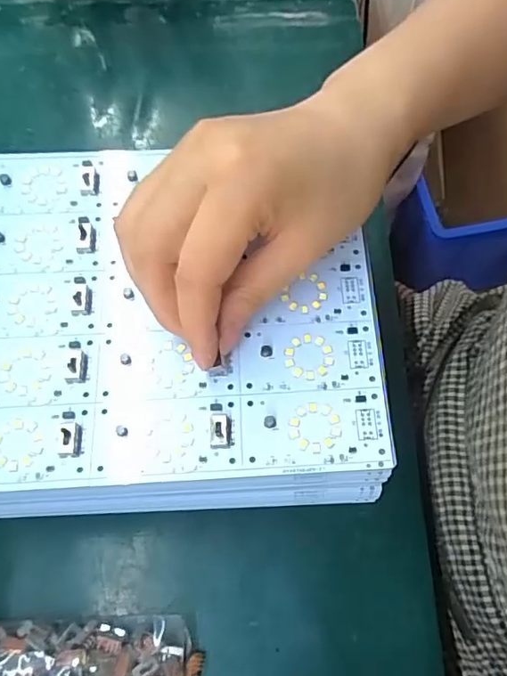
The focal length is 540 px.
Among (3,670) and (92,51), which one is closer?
(3,670)

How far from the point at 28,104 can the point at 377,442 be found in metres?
0.36

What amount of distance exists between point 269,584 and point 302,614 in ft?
0.07

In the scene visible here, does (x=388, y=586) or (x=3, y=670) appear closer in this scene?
(x=3, y=670)

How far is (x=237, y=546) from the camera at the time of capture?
11.29 inches

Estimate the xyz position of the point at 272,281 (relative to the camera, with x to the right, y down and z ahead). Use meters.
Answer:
(0.009, -0.020, 0.224)

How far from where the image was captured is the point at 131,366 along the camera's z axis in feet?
0.78

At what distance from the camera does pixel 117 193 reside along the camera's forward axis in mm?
276

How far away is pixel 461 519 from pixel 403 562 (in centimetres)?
4.5

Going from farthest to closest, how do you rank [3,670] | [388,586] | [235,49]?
[235,49] → [388,586] → [3,670]

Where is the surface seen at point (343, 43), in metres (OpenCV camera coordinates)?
(0.071, -0.218, 0.439)

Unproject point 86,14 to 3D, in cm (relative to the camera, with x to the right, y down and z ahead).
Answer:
(-12.4, -23.9, 45.6)

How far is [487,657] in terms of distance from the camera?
29.3 cm

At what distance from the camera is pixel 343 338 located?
238mm

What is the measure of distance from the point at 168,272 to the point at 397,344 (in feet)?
0.89

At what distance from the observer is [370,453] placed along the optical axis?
0.21 m

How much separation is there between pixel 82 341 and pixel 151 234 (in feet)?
0.21

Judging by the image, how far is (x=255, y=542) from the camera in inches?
11.34

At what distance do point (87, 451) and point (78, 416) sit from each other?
1.6 centimetres

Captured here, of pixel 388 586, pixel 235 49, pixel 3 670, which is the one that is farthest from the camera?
pixel 235 49

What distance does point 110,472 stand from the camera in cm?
21.6

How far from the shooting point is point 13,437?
0.23m
